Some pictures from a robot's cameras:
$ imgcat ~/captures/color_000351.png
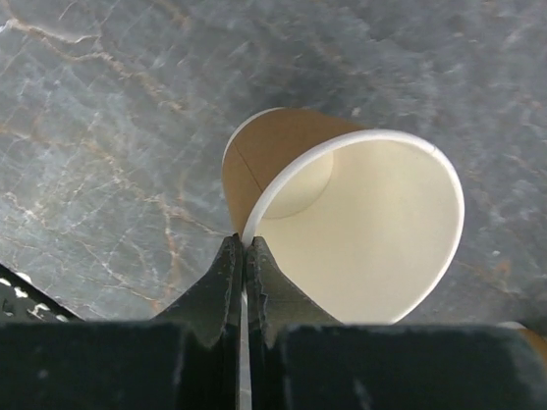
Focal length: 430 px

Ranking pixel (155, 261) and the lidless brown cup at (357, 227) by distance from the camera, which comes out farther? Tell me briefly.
Probably pixel (155, 261).
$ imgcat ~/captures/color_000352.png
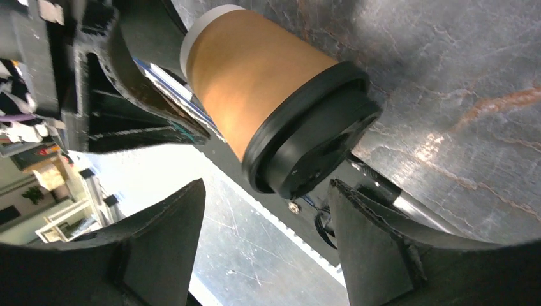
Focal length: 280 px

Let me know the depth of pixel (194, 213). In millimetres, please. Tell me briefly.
Around 123 mm.
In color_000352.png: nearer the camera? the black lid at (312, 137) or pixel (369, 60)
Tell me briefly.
The black lid at (312, 137), by the look of it.
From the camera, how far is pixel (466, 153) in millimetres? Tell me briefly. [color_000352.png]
151 mm.
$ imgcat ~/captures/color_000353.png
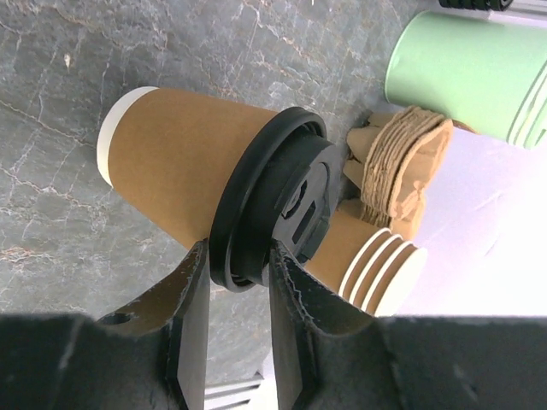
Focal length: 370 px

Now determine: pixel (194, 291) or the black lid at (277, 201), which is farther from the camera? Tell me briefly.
The black lid at (277, 201), it's more distant.
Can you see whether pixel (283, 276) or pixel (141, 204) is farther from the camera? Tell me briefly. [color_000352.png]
I think pixel (141, 204).
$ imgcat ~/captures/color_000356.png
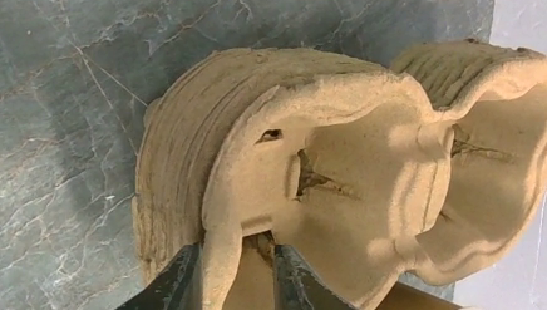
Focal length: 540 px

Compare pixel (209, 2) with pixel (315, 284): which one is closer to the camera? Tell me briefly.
Pixel (315, 284) is closer to the camera.
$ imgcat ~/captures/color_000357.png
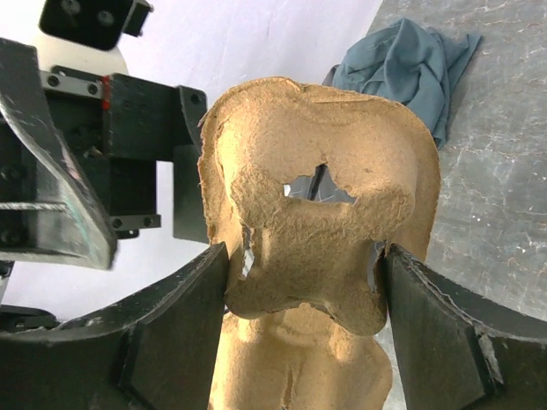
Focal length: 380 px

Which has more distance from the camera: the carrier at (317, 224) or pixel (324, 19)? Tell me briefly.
Pixel (324, 19), I'd say.
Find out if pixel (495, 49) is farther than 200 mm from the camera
yes
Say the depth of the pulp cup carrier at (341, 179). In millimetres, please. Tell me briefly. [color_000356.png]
210 mm from the camera.
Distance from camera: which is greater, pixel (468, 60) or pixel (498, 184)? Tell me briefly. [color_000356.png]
Pixel (498, 184) sits farther back.
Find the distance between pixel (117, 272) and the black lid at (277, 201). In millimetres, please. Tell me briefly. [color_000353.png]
They're about 174 mm apart.
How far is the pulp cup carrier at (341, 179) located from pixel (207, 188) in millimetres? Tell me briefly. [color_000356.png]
It comes to 77 mm.
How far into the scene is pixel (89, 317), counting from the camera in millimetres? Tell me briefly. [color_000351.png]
Roughly 279 mm from the viewpoint.
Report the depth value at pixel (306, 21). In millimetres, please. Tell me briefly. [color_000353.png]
That's 283 mm.
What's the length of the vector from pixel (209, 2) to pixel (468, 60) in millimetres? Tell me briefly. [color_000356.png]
Estimated: 106 mm.
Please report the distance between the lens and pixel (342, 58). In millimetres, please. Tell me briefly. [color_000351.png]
The camera is 244 mm from pixel (342, 58).
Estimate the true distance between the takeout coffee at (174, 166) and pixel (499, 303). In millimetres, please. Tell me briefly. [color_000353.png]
Around 510 mm, point to point.
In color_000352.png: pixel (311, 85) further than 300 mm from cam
no
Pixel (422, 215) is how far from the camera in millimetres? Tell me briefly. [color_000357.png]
151 mm.
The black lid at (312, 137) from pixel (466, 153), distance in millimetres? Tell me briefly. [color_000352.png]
I'd say 103 mm.
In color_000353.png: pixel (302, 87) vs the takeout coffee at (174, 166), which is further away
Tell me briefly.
Pixel (302, 87), by depth.
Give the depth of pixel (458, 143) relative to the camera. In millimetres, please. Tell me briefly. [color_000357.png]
Pixel (458, 143) sits about 450 mm away.
